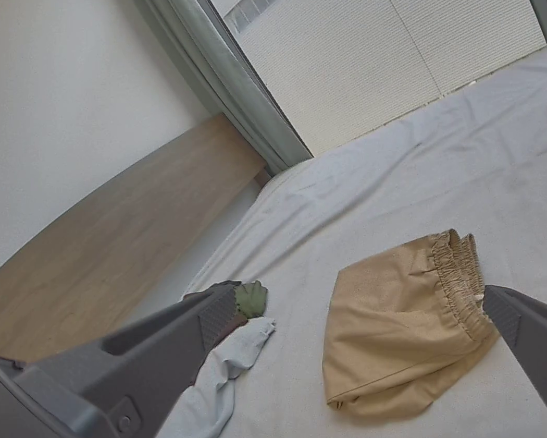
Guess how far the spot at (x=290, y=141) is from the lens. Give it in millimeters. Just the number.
1404

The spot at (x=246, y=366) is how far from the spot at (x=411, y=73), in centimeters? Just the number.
121.9

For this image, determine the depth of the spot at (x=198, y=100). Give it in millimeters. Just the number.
1464

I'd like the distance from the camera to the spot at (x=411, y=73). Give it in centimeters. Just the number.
97.0

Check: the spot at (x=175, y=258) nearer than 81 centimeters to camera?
No

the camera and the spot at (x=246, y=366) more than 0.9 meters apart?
No

